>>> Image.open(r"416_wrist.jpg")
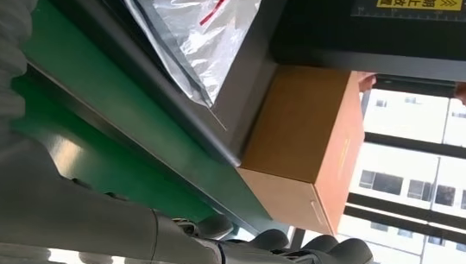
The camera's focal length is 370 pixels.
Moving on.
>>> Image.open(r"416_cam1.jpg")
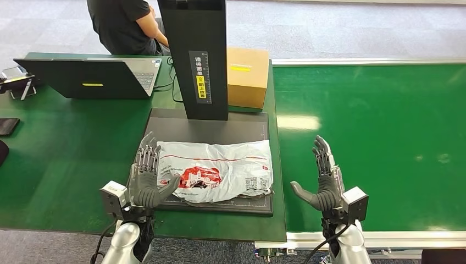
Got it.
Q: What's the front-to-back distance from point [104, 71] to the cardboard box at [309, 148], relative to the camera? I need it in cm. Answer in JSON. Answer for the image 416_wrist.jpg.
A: {"answer_cm": 15.3}
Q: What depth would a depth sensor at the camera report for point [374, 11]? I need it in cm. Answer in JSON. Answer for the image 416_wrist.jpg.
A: {"answer_cm": 42.7}
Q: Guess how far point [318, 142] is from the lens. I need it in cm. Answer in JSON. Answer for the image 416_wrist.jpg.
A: {"answer_cm": 45.0}
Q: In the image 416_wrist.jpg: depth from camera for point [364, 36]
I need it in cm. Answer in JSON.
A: {"answer_cm": 41.8}
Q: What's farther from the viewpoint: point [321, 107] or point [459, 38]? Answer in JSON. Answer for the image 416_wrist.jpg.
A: {"answer": "point [321, 107]"}
